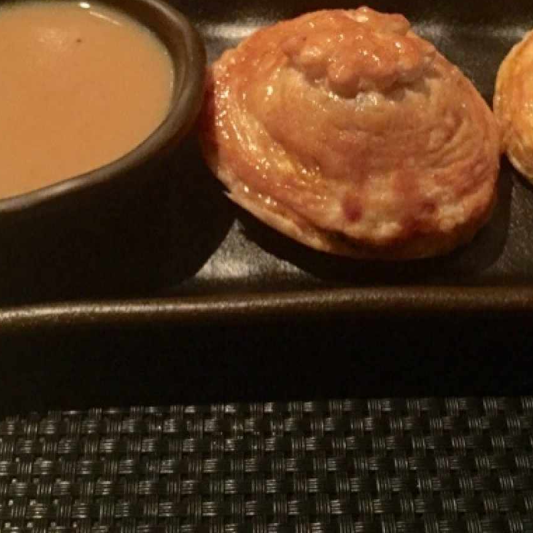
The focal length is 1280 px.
From the viewpoint of this photo, the surface at x=283, y=346 is 31.6 centimetres away.
From the viewpoint of this photo, the surface at x=195, y=283 is 32.5 centimetres away.
From the viewpoint of this photo, the golden brown puff pastry at x=352, y=137 is 32.9 centimetres away.
From the viewpoint of this photo, the surface at x=39, y=281 is 31.9 centimetres away.
From the viewpoint of this photo, the surface at x=326, y=37 is 33.3 centimetres away.
